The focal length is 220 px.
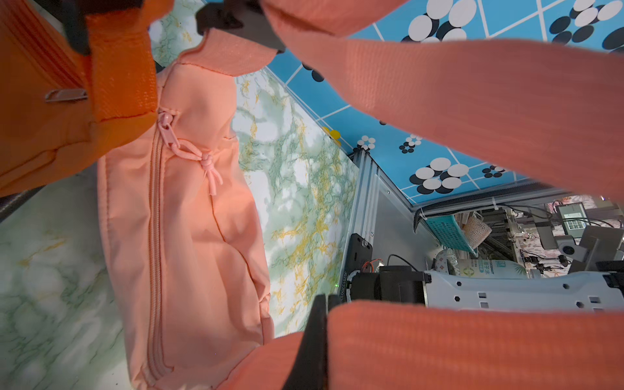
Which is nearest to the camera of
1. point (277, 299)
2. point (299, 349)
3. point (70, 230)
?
point (299, 349)

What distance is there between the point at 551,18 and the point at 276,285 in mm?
530

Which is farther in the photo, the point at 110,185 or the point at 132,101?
the point at 110,185

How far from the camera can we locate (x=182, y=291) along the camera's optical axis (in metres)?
0.20

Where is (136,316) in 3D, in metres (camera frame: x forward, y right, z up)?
(0.182, -0.155, -0.104)

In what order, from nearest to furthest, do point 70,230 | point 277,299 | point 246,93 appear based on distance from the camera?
1. point 70,230
2. point 277,299
3. point 246,93

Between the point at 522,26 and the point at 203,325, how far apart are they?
0.55m

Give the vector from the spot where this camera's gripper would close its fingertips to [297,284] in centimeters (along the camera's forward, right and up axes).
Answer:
(24.4, -3.8, -9.7)

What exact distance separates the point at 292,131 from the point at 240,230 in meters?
0.21

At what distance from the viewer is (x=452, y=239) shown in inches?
29.58

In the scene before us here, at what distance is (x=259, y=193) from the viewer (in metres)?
0.33

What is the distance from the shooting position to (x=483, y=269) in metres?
0.70

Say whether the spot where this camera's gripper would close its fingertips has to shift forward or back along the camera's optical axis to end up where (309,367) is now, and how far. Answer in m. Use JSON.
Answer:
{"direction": "back", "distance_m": 0.036}

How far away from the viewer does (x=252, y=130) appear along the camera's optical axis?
34.8cm

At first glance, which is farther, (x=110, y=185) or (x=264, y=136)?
(x=264, y=136)

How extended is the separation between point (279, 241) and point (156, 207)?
6.76 inches

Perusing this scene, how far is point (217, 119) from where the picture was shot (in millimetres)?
218

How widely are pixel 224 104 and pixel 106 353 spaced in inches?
8.91

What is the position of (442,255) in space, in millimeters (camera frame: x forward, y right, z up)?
(748, 410, -233)

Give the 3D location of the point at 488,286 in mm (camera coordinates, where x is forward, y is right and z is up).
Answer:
(276, 210, -122)

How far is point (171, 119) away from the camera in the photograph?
0.684 feet

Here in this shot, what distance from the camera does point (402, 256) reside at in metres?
0.60

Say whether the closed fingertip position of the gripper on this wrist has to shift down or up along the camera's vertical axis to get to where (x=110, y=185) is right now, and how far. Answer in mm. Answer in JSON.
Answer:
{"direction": "up", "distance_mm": 49}

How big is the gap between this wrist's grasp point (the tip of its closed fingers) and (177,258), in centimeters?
17.5

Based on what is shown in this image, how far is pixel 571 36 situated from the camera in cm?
31.8

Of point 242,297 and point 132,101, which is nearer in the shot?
point 132,101

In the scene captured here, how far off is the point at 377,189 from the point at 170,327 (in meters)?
0.50
